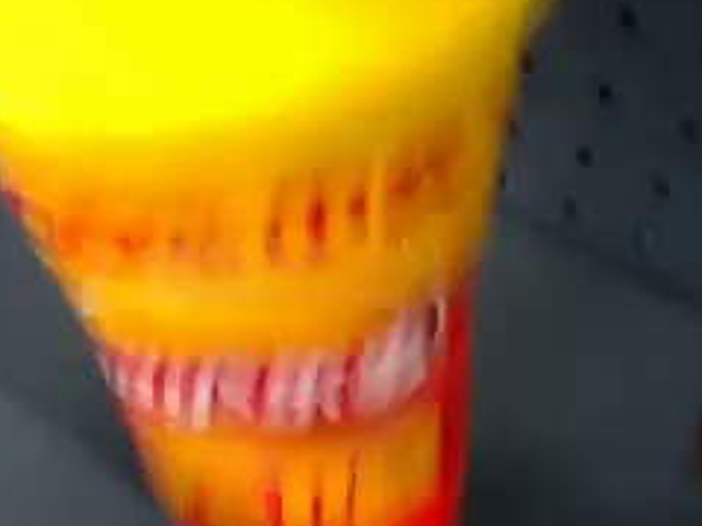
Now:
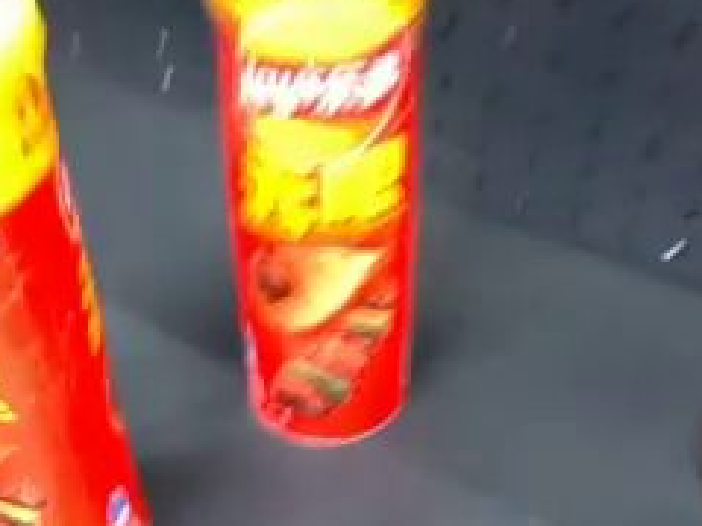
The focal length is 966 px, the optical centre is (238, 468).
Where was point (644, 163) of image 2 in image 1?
out of view
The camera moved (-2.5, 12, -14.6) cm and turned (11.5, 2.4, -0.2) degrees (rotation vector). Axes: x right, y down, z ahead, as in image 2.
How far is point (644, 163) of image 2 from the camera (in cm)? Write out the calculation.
Same point in image 1: out of view, so can't triangulate
Depth by eye ≈ 41.0 cm
